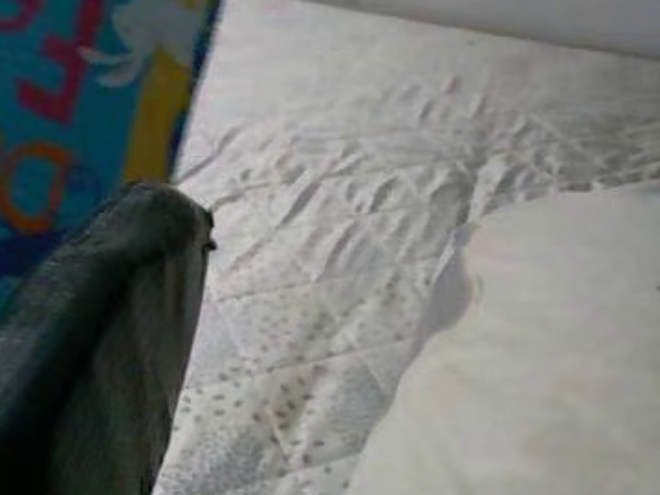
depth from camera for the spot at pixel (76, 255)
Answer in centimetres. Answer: 7.7cm
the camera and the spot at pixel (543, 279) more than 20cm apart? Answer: yes
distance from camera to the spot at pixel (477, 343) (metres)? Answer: 0.458m
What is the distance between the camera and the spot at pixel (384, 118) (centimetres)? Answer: 105.0cm
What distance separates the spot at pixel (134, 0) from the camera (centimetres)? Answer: 24.8cm
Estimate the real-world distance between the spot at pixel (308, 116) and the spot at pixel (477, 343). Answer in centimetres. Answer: 64.6cm
